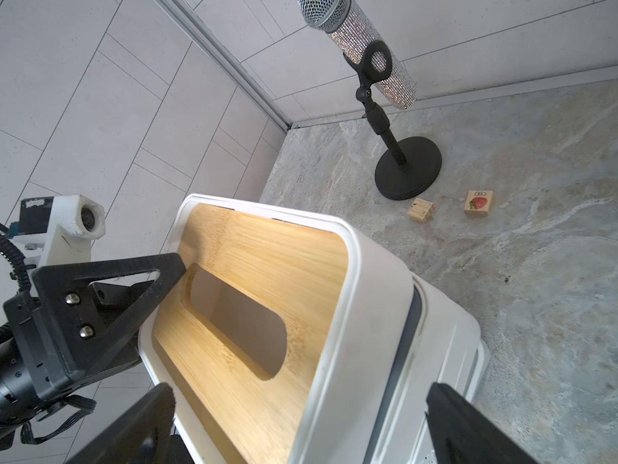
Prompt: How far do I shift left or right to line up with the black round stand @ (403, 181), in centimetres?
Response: Right 17.9cm

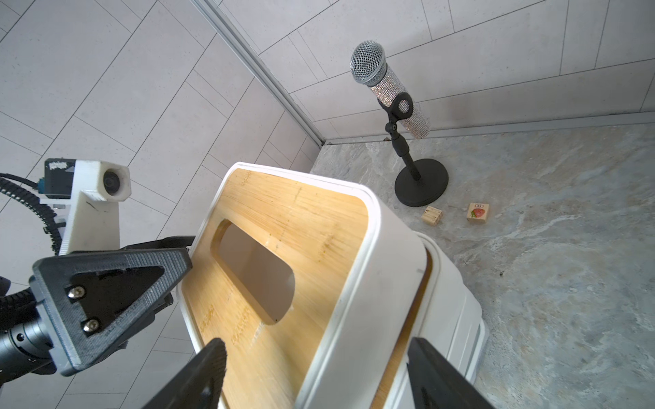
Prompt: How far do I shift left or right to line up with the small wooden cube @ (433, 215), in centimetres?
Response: Right 23.5cm

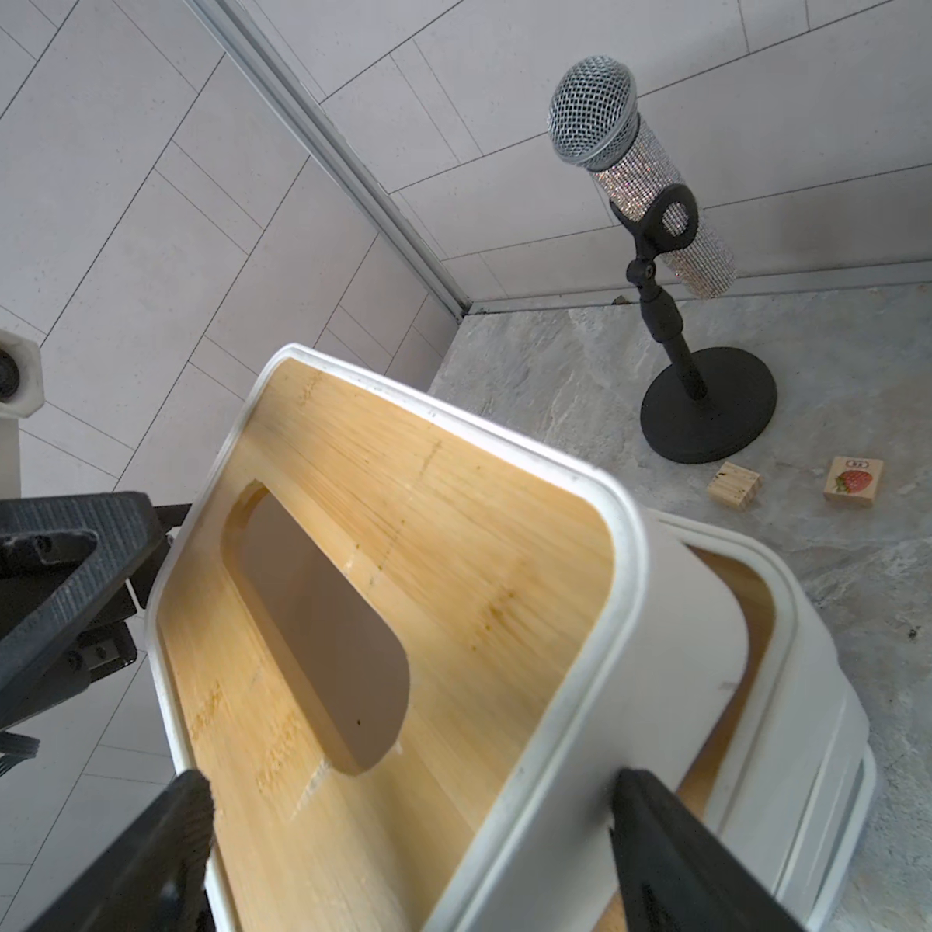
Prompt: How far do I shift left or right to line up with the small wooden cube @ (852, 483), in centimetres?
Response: Right 32.9cm

